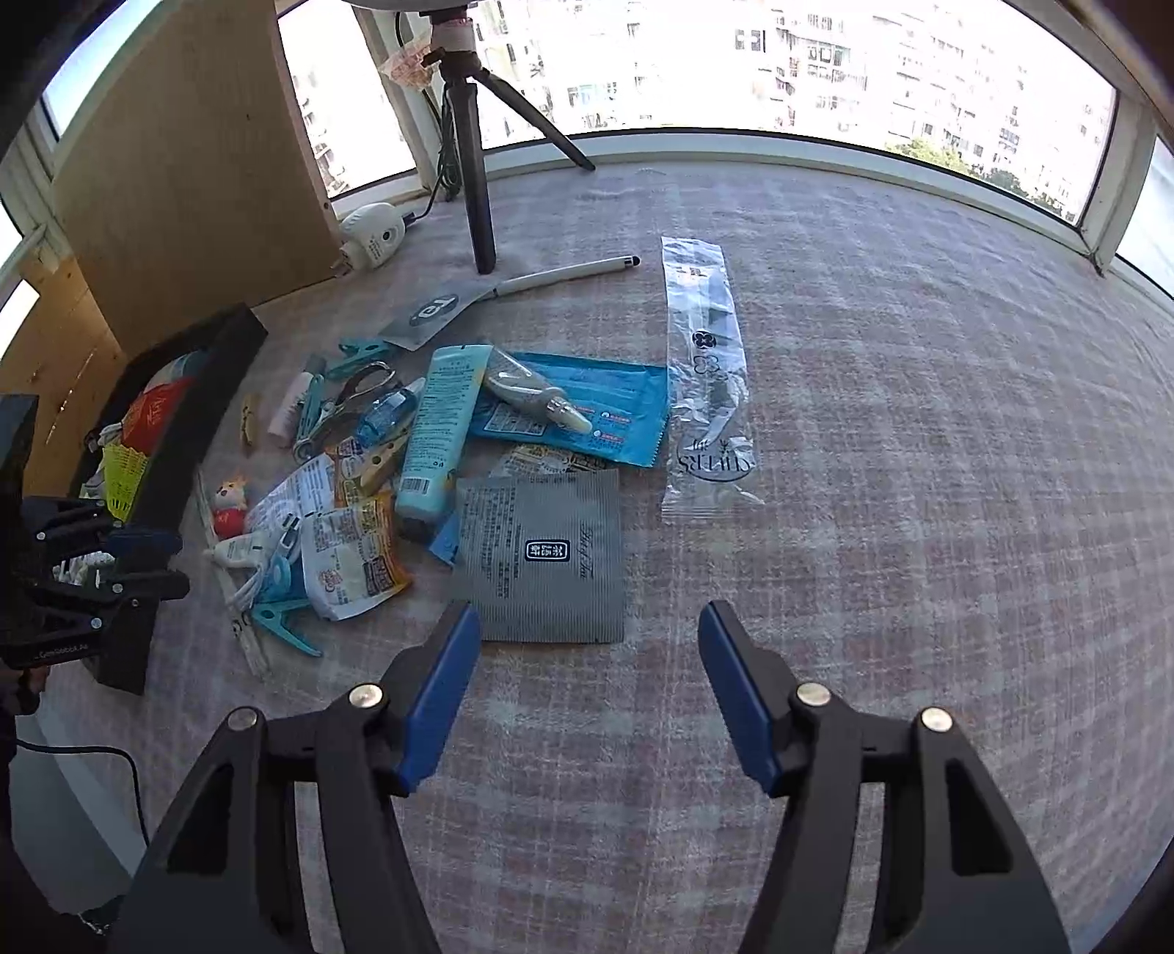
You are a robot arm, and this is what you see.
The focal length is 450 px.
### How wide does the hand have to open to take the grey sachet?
7 centimeters wide.

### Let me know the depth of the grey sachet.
It's about 19 centimeters away.

